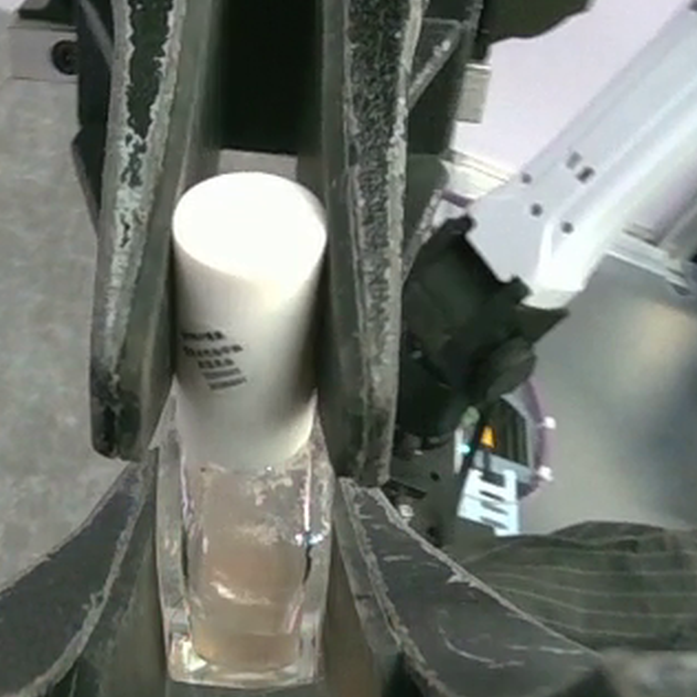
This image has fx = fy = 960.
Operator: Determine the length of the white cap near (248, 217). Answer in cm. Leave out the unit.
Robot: 3.3
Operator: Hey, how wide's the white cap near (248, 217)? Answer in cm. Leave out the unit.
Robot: 1.3
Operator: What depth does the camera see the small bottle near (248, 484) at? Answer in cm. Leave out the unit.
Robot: 11.0
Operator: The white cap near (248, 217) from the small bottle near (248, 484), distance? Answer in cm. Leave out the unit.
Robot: 3.2
